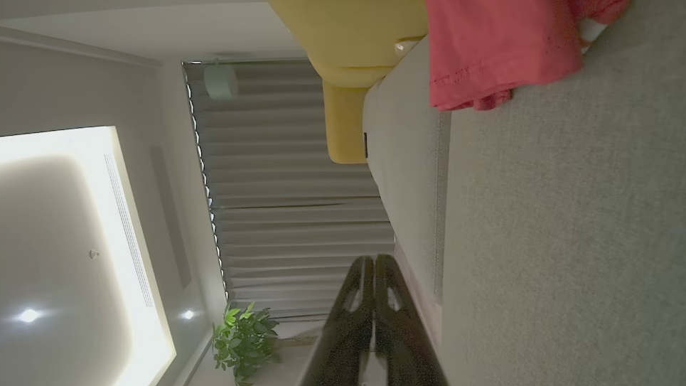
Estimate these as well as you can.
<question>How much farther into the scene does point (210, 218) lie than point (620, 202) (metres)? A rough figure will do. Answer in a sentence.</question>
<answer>Point (210, 218) is farther by 4.0 meters.</answer>
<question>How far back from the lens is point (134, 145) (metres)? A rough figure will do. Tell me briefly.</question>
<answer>About 3.4 meters from the camera.</answer>
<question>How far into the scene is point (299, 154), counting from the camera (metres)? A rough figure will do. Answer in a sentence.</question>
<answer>The camera is 4.0 meters from point (299, 154).</answer>
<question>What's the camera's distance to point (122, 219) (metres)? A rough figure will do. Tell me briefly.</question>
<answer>Around 3.1 meters.</answer>
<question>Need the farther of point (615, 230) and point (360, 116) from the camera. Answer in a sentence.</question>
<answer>It would be point (360, 116).</answer>
